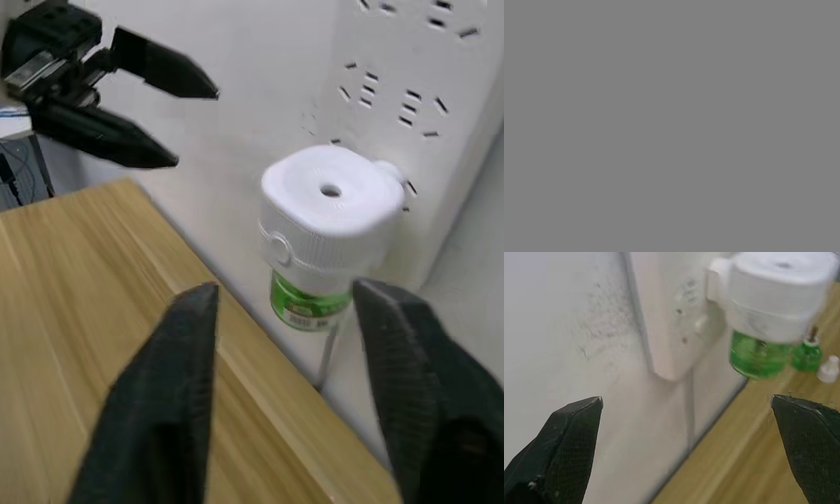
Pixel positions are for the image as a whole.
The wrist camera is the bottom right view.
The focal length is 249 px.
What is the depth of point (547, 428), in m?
0.070
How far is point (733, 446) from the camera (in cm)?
36.5
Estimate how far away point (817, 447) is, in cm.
7.2
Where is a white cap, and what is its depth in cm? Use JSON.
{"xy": [828, 368], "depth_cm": 39.3}
